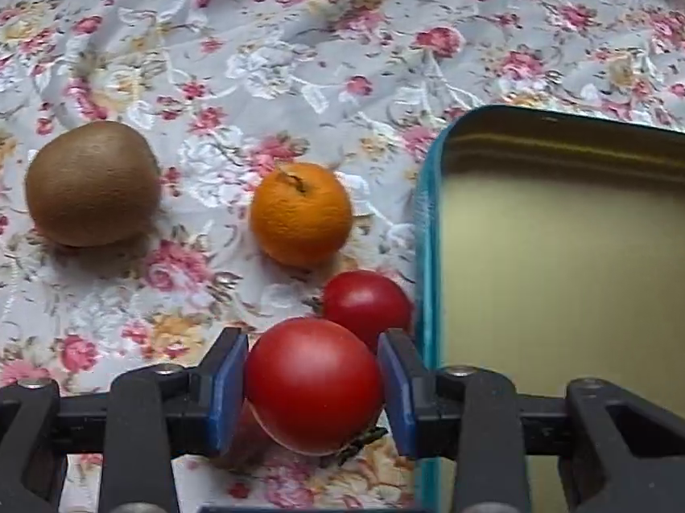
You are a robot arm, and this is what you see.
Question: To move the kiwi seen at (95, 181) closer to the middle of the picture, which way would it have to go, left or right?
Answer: right

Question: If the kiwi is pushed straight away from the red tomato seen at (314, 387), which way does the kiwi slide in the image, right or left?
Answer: left

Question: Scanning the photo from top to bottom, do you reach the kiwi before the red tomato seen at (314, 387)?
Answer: yes

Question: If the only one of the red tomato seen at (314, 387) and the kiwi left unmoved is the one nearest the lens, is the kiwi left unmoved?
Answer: no

